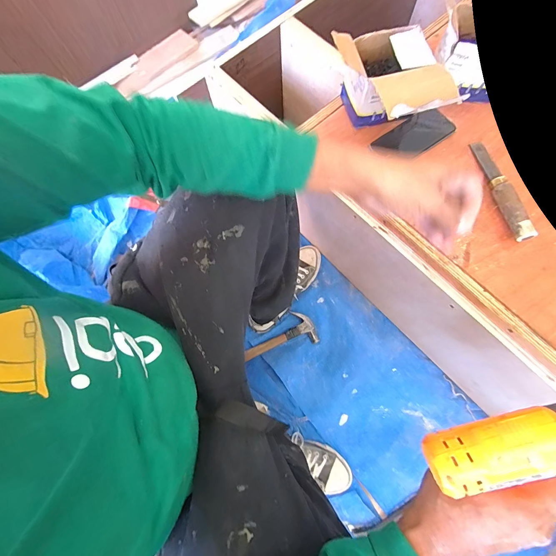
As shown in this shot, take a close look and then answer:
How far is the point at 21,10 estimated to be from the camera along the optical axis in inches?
33.78

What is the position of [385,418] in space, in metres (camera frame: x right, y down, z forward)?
(0.271, 0.353, 0.718)

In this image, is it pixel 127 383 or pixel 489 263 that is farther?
pixel 489 263

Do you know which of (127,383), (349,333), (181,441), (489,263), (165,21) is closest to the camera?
(127,383)

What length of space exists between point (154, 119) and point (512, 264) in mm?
550

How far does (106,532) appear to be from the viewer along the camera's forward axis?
20.7cm

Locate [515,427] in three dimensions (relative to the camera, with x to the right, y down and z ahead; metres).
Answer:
(0.203, 0.128, 0.244)

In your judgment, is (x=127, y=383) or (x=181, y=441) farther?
(x=181, y=441)

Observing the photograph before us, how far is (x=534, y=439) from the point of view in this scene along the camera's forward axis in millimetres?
234

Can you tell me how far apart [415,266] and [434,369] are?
1.249 ft

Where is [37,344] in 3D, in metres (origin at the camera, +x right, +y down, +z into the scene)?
(-0.173, 0.047, 0.205)

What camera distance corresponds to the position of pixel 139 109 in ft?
0.869

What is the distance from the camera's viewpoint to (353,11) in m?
0.785

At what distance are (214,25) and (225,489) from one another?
140.9cm

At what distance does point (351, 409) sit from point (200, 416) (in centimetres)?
47.9

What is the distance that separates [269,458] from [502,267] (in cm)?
46.4

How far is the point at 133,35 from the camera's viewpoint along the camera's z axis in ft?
3.505

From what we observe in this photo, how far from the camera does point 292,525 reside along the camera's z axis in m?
0.343

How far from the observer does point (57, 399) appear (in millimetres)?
207

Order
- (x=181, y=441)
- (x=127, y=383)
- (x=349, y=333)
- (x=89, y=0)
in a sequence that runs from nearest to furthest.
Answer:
(x=127, y=383) < (x=181, y=441) < (x=349, y=333) < (x=89, y=0)

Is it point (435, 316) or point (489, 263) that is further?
point (435, 316)

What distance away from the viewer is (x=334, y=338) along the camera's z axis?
30.20 inches

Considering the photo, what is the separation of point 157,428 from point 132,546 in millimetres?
95
